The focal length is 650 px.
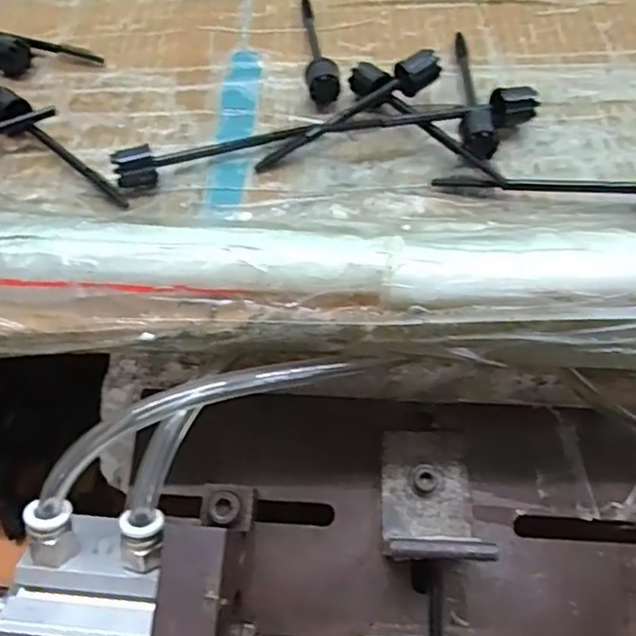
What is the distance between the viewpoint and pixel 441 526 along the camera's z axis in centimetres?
26.0

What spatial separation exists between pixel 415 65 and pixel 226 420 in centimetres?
16.9

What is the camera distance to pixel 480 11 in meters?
0.33

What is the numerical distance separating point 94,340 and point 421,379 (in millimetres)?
152

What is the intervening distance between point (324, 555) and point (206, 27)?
25.4 centimetres

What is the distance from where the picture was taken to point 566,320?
0.682 feet

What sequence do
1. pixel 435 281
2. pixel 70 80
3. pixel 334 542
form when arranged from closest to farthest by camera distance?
1. pixel 435 281
2. pixel 334 542
3. pixel 70 80

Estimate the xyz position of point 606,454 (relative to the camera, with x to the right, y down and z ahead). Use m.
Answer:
(0.119, 0.057, 0.271)

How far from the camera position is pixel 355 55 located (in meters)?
0.31

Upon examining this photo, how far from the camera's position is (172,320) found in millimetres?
214

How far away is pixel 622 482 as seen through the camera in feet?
0.87

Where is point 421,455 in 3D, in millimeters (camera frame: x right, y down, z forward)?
(43, 57, 269)

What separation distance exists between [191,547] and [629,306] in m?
0.16

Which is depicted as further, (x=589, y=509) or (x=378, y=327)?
(x=589, y=509)

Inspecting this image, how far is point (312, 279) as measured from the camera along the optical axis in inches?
8.15

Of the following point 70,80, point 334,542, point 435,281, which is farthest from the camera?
point 70,80

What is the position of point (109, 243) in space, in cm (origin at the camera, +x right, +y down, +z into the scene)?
(-6.9, -2.5, 21.4)

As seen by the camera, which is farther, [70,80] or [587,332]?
[70,80]

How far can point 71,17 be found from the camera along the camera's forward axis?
33.2 cm

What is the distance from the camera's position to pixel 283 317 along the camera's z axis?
8.26 inches

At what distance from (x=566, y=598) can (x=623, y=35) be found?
254 mm

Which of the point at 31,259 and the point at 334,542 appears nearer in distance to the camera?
the point at 31,259

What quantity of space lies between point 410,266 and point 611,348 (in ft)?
0.24
